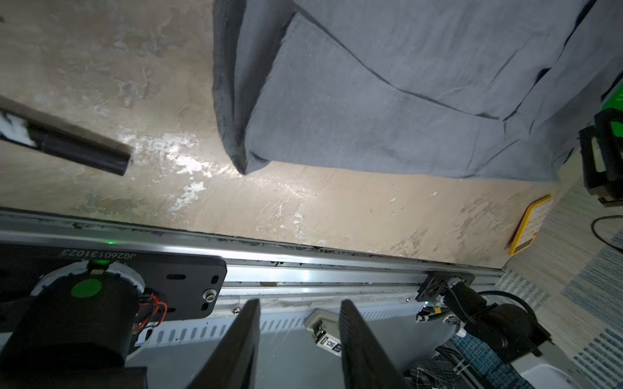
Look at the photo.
Q1. I want to know how far the black marker at <67, 144> is from the camera.
(A) 7 centimetres
(B) 13 centimetres
A1. (B) 13 centimetres

Q2. I'd like to know which is nearer the camera: the point at <119, 80> or the point at <455, 96>.
(A) the point at <119, 80>
(B) the point at <455, 96>
A2. (A) the point at <119, 80>

Q3. Say how far the point at <399, 229> is from the black marker at <67, 144>.
(A) 36 centimetres
(B) 11 centimetres
(C) 16 centimetres
(D) 24 centimetres
A3. (A) 36 centimetres

Q4. How far is the point at <179, 223> away from the point at <455, 96>?
(A) 17 centimetres
(B) 29 centimetres
A4. (B) 29 centimetres

Q5. What's the range from the camera to the point at <399, 229>?
(A) 7 centimetres
(B) 19 centimetres
(C) 11 centimetres
(D) 32 centimetres
A5. (D) 32 centimetres

Q6. what depth is the point at <486, 155> at
(A) 60 centimetres
(B) 14 centimetres
(C) 125 centimetres
(D) 29 centimetres
A6. (D) 29 centimetres

Q7. Give me the direct distance from the point at <119, 158> to the point at <410, 198>.
(A) 122 centimetres
(B) 50 centimetres
(C) 32 centimetres
(D) 78 centimetres
A7. (C) 32 centimetres

